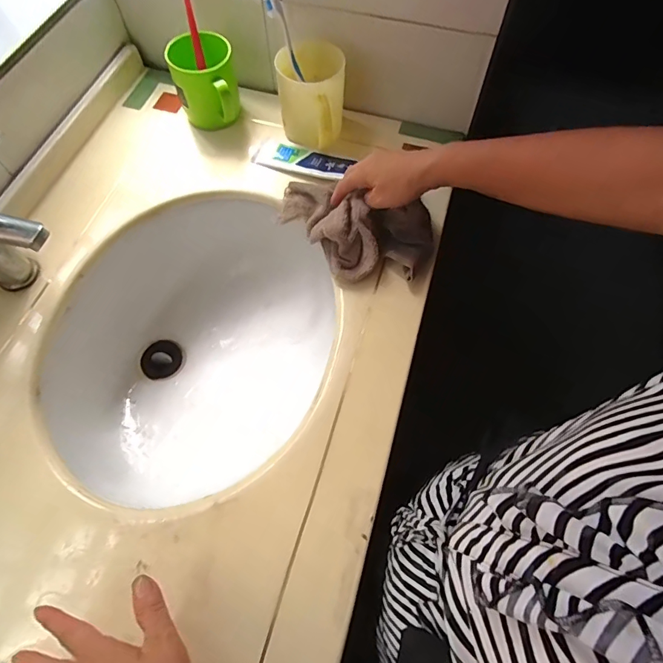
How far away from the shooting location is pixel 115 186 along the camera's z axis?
69.5cm

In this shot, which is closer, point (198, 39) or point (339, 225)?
point (339, 225)

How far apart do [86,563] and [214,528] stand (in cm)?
11.3

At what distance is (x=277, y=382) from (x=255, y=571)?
0.279 meters

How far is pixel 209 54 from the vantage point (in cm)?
58.6

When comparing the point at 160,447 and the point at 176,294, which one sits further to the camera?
the point at 176,294

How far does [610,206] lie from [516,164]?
8.3 centimetres

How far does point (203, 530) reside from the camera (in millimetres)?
402

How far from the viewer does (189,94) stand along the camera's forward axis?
58.1 centimetres

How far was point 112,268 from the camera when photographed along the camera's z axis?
0.618 metres

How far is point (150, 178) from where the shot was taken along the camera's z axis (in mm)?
688

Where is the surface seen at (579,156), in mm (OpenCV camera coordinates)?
(197, -139, 346)

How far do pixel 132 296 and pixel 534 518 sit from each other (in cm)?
60.1

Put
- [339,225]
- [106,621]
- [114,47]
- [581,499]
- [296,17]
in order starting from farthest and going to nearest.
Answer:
[114,47], [296,17], [339,225], [106,621], [581,499]

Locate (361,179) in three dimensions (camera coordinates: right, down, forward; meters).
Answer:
(0.033, -0.166, 0.475)

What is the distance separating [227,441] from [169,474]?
8.1 centimetres

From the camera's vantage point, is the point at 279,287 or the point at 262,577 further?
the point at 279,287

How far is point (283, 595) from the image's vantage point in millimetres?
384

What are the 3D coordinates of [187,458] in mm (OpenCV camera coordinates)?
(-190, 168, 574)

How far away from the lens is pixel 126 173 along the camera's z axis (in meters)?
0.689

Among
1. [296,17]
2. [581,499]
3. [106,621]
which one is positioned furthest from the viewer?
[296,17]

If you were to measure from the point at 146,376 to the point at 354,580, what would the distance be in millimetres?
430

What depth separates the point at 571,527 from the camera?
0.193 meters
